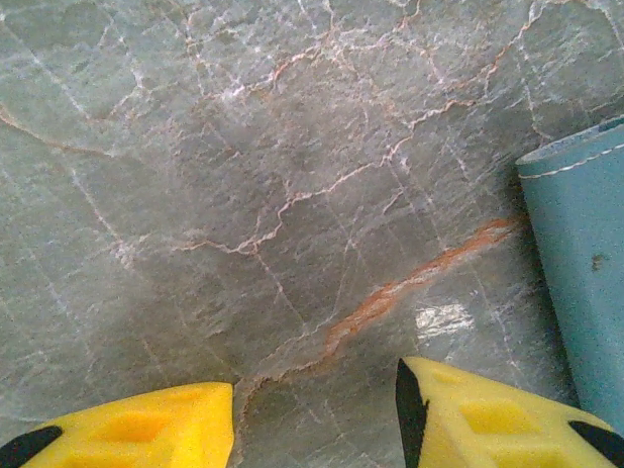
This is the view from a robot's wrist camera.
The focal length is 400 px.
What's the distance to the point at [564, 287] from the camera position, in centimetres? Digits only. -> 8.8
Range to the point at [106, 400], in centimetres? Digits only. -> 8.8
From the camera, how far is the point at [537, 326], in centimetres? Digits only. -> 10.3
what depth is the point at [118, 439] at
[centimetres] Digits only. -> 7.1
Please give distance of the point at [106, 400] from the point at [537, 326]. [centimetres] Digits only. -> 10.6
